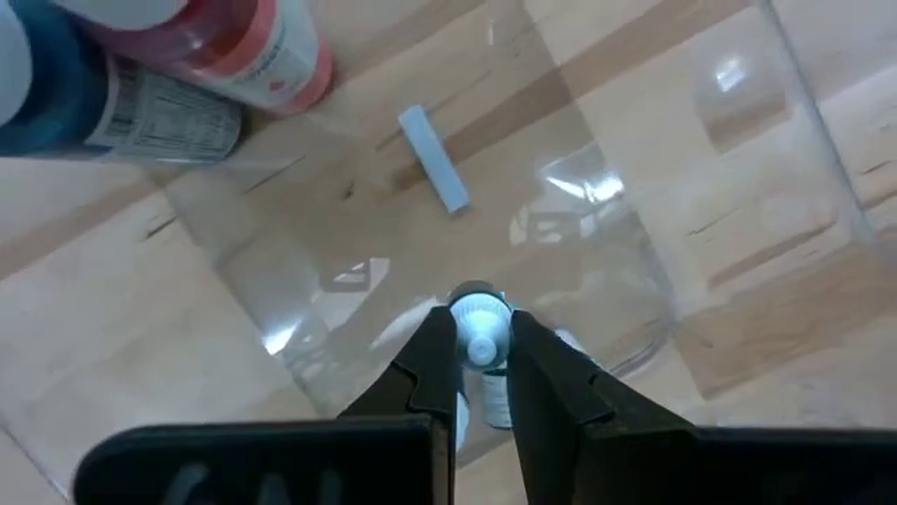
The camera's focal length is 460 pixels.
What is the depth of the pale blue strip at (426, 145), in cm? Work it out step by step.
Physical size ≈ 4.2 cm
Endpoints: (407, 108), (460, 208)
Apparent size = √((460 - 407)² + (208 - 108)²) = 113 px
Distance from the camera = focal length · physical size / apparent size = 460 · 4.2 / 113 = 17.1 cm
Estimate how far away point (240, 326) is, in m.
0.178
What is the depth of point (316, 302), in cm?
17.7
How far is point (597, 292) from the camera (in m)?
0.180
